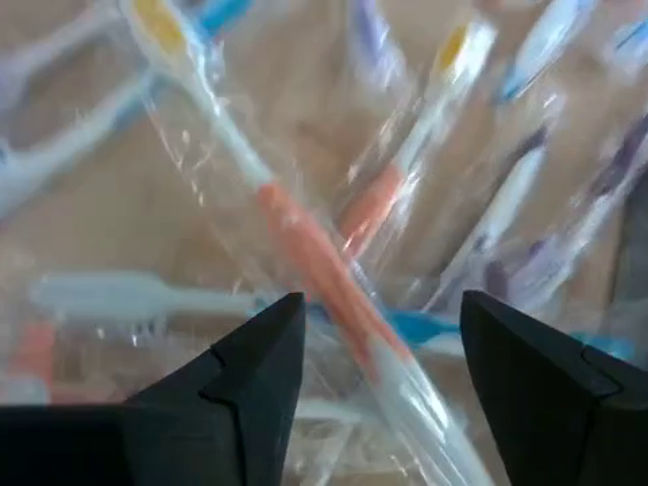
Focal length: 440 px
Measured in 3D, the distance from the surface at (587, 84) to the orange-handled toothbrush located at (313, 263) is 15 cm.
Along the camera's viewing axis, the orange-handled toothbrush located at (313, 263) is 12 cm out.
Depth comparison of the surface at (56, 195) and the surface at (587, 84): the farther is the surface at (587, 84).
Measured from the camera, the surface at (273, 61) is 14 cm away.
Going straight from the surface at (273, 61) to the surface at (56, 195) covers 7 cm.
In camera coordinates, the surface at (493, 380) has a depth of 9 cm.
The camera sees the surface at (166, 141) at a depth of 13 cm.
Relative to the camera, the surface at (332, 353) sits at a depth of 12 cm.
